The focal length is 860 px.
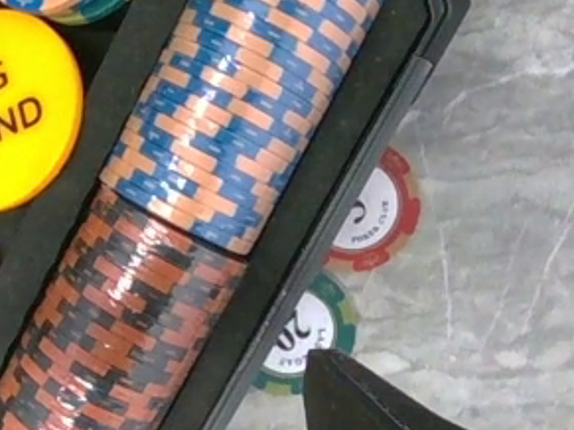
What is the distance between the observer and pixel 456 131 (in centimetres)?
26.6

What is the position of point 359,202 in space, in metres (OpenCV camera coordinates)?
(0.020, -0.004, 0.260)

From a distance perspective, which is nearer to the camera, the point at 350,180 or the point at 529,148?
the point at 350,180

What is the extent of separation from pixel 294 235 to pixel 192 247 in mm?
32

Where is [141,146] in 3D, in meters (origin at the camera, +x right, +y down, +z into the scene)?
(-0.033, -0.015, 0.187)

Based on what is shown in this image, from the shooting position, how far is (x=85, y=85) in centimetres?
19.9

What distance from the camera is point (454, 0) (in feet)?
0.680

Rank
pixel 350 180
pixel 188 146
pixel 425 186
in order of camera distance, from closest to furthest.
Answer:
pixel 188 146 < pixel 350 180 < pixel 425 186

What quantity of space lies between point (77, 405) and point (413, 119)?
0.133 m

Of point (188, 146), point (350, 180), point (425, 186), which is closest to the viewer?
point (188, 146)

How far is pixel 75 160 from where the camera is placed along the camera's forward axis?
194 millimetres

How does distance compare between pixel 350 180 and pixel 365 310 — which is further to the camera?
pixel 365 310

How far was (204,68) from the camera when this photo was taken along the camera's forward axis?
0.605 feet

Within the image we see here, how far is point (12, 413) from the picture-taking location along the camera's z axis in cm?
18.8

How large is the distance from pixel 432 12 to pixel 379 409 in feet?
0.394

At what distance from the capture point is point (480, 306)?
0.275m

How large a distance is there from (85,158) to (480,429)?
0.158 m

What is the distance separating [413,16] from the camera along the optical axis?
0.682 ft

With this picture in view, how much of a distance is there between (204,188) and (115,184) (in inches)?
0.82

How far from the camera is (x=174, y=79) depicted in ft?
0.614

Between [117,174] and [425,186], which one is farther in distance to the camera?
[425,186]

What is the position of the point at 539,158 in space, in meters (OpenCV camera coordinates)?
(0.072, -0.016, 0.272)

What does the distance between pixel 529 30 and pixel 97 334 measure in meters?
0.158
